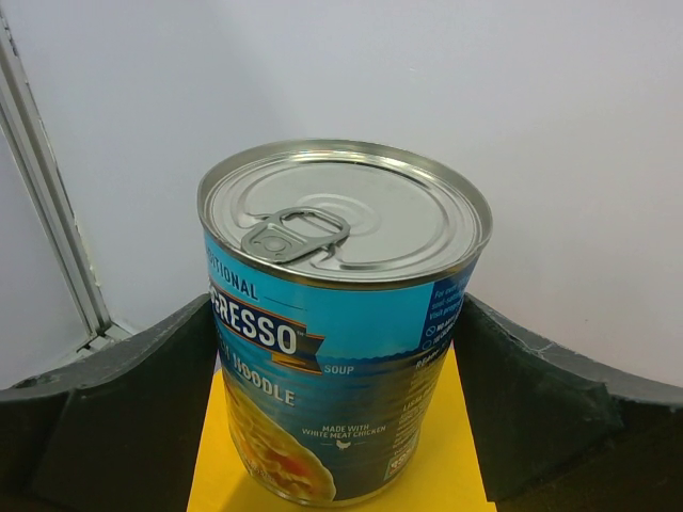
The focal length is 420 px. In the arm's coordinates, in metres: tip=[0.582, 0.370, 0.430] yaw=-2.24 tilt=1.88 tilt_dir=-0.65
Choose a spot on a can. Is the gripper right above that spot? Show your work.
Can: at (345, 244)
Where the gripper would land: (336, 304)
Offset right in the picture ≈ -0.001 m
Offset up in the picture ≈ -0.030 m (measured in the arm's xy plane; from this camera angle, the point appears above the landing spot)
Picture right, in the arm's axes = (cos(yaw), sin(yaw)) = (cos(-2.24), sin(-2.24)) = (-0.620, -0.784)
Picture up, in the arm's axes = (-sin(yaw), cos(yaw)) = (0.784, -0.620)
Move = offset right × picture right + offset up × picture up = -0.001 × (-0.620, -0.784) + (-0.030) × (0.784, -0.620) = (-0.023, 0.019) m
Target = tip + move = (0.582, 0.370) + (-0.023, 0.019) = (0.559, 0.389) m
Length of the move = √((-0.023)² + 0.019²) = 0.030 m
Lined up (within 0.02 m)? 0.030 ≥ 0.02, so no
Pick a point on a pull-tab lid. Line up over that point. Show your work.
Pull-tab lid: at (321, 212)
Where the gripper would land: (336, 304)
Offset right in the picture ≈ -0.008 m
Offset up in the picture ≈ -0.016 m (measured in the arm's xy plane; from this camera angle, the point appears above the landing spot)
Picture right, in the arm's axes = (cos(yaw), sin(yaw)) = (cos(-2.24), sin(-2.24)) = (-0.620, -0.784)
Picture up, in the arm's axes = (-sin(yaw), cos(yaw)) = (0.784, -0.620)
Move = offset right × picture right + offset up × picture up = -0.008 × (-0.620, -0.784) + (-0.016) × (0.784, -0.620) = (-0.008, 0.016) m
Target = tip + move = (0.582, 0.370) + (-0.008, 0.016) = (0.574, 0.386) m
Length of the move = √((-0.008)² + 0.016²) = 0.018 m
Lined up already (within 0.02 m)? 0.018 < 0.02, so yes
